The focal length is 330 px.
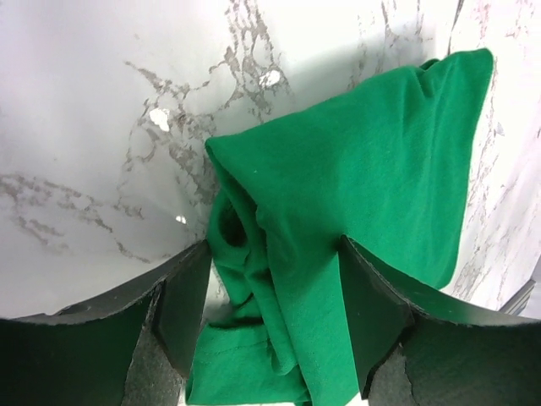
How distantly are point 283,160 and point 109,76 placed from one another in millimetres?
64

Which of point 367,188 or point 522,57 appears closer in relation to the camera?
point 367,188

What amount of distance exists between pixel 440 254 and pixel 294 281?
139 millimetres

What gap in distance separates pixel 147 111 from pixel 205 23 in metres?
0.037

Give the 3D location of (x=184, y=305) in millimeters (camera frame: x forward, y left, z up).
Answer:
(111, 30, -34)

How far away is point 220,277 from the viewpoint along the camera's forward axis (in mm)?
161

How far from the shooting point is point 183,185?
0.441 ft

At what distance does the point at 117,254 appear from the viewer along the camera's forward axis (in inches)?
5.04

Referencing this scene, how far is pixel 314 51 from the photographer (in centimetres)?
14.9

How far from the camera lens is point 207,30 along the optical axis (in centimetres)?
11.8

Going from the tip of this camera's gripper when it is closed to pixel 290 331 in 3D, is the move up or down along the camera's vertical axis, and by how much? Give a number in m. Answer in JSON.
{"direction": "down", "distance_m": 0.040}

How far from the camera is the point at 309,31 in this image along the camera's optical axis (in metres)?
0.144

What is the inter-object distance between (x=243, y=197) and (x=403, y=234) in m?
0.103

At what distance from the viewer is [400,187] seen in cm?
16.4

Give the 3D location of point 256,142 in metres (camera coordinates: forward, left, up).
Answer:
(0.122, 0.007, 0.023)

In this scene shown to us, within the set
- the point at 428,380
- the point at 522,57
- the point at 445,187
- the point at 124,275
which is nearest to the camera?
the point at 428,380

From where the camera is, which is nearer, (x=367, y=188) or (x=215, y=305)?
(x=367, y=188)

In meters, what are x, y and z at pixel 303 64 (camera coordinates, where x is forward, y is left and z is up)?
(0.148, -0.013, 0.063)

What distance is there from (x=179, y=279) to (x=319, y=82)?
11.0 centimetres

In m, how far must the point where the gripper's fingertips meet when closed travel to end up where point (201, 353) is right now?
0.065

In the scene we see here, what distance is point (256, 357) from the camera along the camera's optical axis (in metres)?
0.180

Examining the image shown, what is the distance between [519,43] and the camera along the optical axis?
0.266m

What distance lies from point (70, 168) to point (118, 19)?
49 mm

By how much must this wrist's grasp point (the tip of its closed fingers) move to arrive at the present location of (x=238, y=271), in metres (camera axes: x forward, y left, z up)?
(0.001, 0.015, -0.012)

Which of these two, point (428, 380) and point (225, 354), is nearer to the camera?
point (428, 380)

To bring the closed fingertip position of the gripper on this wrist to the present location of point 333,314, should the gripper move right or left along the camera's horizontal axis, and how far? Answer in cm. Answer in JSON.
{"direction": "right", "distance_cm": 3.1}

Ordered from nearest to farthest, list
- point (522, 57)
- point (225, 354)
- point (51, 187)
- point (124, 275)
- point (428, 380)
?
point (428, 380), point (51, 187), point (124, 275), point (225, 354), point (522, 57)
